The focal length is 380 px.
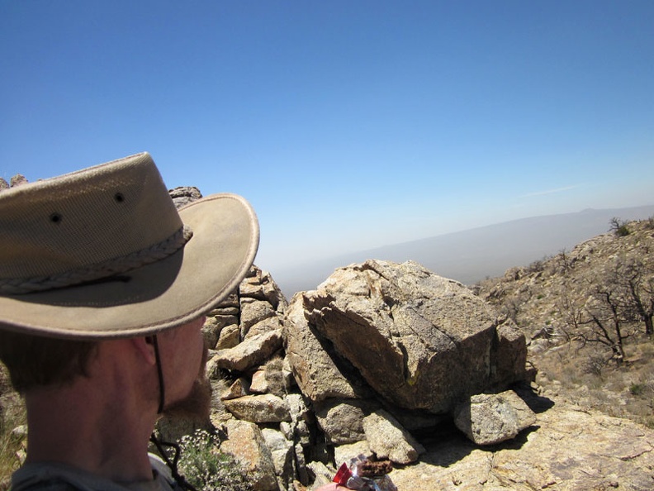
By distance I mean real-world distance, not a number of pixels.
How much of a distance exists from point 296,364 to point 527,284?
3174cm

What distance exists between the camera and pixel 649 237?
2872 centimetres

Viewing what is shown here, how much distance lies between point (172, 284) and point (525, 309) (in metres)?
31.4

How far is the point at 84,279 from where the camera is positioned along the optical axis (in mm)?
1174

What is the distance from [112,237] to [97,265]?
105 millimetres

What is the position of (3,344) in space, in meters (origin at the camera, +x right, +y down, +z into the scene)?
(-1.01, 0.31, 1.17)

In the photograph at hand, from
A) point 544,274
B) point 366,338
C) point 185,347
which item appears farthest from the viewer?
point 544,274

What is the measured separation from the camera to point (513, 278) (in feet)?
124

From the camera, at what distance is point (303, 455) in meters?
6.74

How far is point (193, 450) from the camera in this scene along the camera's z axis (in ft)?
17.1

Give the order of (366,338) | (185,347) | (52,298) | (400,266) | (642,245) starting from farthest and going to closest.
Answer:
(642,245), (400,266), (366,338), (185,347), (52,298)

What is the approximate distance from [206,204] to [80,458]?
3.91 feet

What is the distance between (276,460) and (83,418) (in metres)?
5.81

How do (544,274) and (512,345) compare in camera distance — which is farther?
(544,274)

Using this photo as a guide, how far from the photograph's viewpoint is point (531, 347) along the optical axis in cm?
2067

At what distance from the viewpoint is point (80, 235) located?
1195 mm

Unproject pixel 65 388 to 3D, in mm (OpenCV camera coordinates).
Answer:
(-803, 440, 1158)

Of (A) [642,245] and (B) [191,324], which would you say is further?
(A) [642,245]

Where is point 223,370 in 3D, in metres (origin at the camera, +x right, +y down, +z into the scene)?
(-2.30, 2.78, 8.38)

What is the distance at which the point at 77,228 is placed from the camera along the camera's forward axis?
119cm

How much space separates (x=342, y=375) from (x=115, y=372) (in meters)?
6.80

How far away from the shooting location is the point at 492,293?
35562 millimetres

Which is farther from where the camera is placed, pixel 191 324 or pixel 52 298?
pixel 191 324
